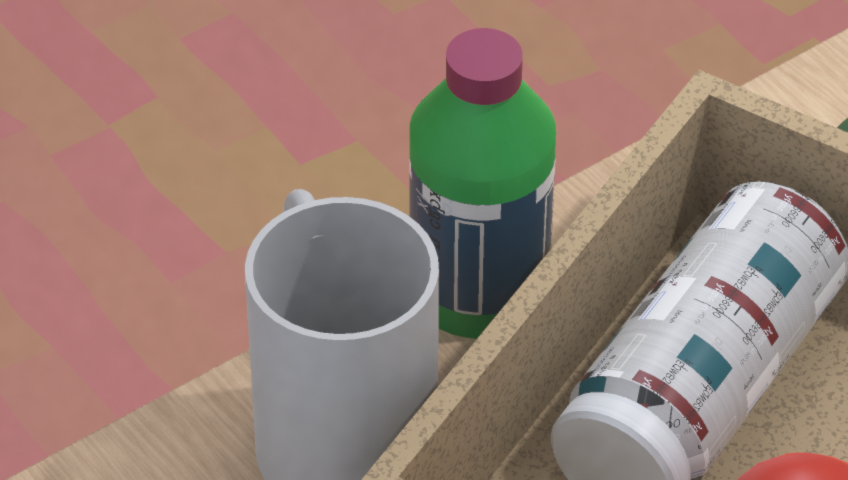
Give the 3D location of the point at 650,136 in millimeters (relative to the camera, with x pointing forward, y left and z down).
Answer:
(1297, -92, -42)

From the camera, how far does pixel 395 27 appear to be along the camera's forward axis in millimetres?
2336

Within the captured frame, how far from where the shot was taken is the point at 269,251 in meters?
1.23

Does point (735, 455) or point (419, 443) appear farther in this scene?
point (735, 455)

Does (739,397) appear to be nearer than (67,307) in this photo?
Yes

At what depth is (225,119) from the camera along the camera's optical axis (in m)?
2.27

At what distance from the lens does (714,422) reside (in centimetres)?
123.0

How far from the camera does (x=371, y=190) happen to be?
2223 mm

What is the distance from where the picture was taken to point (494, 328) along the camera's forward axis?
122.6cm

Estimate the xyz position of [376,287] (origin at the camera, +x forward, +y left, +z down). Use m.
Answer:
(1.259, 0.019, 0.019)

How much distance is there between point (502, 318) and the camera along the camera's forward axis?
1229 millimetres

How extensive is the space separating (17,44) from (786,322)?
1160 mm

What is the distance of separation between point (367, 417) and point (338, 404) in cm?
1.4

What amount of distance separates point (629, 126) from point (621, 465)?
105.6 cm

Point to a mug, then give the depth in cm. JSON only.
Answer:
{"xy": [338, 378], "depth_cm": 119.5}

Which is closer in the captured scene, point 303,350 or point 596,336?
point 303,350

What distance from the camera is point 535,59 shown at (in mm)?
2313

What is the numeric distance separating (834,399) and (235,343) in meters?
0.88
